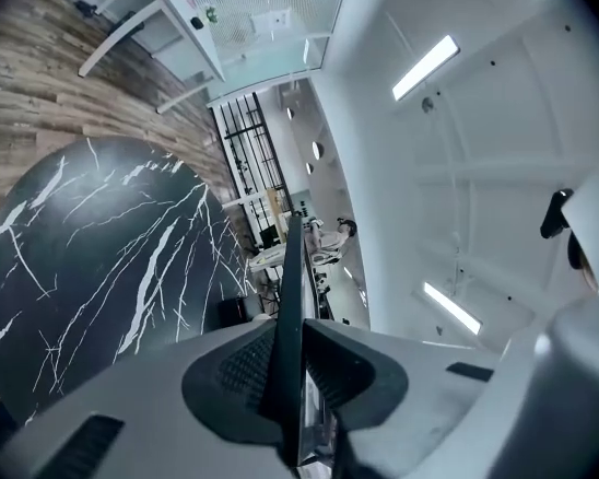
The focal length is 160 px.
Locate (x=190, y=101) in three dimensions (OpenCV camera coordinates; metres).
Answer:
(-1.669, -2.180, 1.821)

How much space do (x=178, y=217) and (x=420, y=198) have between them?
4.137 meters

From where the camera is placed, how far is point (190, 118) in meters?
1.789

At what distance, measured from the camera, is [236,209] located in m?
2.859

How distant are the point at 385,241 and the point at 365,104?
3023 mm

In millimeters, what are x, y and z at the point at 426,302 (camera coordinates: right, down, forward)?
(3169, 1549, 3422)

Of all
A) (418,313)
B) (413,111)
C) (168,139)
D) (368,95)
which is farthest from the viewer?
(418,313)

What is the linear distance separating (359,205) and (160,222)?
11.343 ft

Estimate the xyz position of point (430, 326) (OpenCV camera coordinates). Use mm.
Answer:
(3331, 2190, 3323)

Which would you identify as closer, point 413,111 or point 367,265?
point 413,111

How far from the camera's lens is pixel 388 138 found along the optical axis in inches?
118.44

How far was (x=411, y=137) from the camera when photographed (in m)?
2.719

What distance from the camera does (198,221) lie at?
45.1 centimetres

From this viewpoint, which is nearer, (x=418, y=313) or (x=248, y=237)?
(x=248, y=237)

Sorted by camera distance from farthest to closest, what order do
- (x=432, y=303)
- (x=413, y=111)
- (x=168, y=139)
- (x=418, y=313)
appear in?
(x=418, y=313) > (x=432, y=303) > (x=413, y=111) > (x=168, y=139)

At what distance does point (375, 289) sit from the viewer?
3.843 m

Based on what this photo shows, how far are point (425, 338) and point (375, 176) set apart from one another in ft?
14.406

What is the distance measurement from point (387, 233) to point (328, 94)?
10.613 feet

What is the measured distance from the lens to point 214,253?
0.502 metres

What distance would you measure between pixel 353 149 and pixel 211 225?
133.38 inches

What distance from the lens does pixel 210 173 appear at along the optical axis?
2165 mm

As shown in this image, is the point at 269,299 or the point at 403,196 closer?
the point at 269,299

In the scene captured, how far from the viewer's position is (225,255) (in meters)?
0.570
